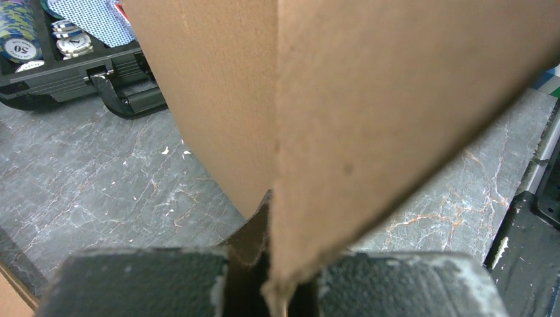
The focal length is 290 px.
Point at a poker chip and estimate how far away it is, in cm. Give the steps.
Position in the image: (76, 43)
Opposite edges: (58, 48), (90, 39)
Size in the image = sqrt((90 - 58)^2 + (48 - 39)^2) = 33 px
Physical size: about 3.8 cm
Distance from the camera = focal length * physical size / size in the image = 290 * 3.8 / 33 = 33.4 cm
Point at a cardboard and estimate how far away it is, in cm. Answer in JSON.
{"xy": [18, 300], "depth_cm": 22.5}
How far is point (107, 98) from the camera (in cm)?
32.9
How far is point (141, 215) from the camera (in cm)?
29.7
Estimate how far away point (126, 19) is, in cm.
35.4
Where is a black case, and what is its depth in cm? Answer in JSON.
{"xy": [102, 72], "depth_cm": 32.5}
